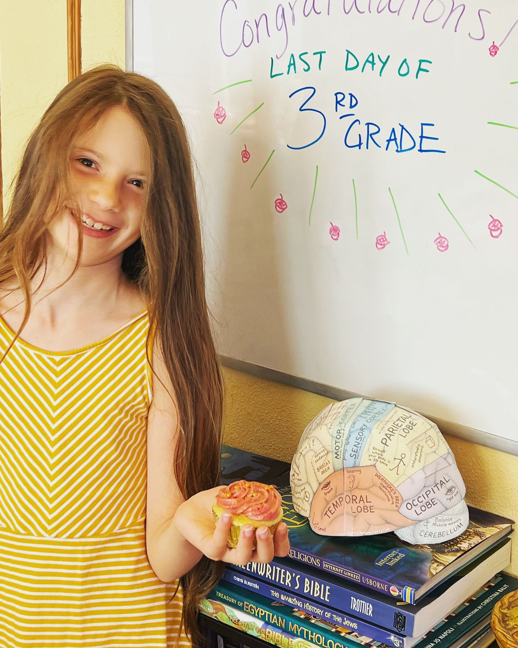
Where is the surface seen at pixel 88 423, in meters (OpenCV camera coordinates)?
(-0.22, 0.13, 1.09)

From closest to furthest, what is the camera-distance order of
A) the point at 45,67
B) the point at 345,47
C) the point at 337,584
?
the point at 337,584
the point at 345,47
the point at 45,67

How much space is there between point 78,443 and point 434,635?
496 mm

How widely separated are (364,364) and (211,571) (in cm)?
36

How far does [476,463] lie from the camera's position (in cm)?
113

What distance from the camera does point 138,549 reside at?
1119 mm

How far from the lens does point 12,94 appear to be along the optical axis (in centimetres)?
163

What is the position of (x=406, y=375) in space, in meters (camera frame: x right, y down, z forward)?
(0.20, 0.07, 1.16)

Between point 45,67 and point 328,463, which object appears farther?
point 45,67

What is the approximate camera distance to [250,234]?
1.29 m

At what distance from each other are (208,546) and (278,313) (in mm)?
455

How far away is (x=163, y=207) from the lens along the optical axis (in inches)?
41.9

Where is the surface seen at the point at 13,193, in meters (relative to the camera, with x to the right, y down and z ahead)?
(-0.35, -0.19, 1.21)

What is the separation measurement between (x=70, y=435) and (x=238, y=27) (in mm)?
631

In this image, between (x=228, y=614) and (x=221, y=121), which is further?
(x=221, y=121)

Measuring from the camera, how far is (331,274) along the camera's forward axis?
3.95ft

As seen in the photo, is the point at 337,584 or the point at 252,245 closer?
the point at 337,584

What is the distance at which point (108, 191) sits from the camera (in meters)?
1.03

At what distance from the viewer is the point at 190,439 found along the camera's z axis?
1083 millimetres

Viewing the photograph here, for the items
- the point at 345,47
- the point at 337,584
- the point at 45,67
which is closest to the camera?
the point at 337,584

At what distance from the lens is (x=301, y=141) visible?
3.93ft

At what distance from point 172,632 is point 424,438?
442mm

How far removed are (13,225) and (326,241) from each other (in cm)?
43
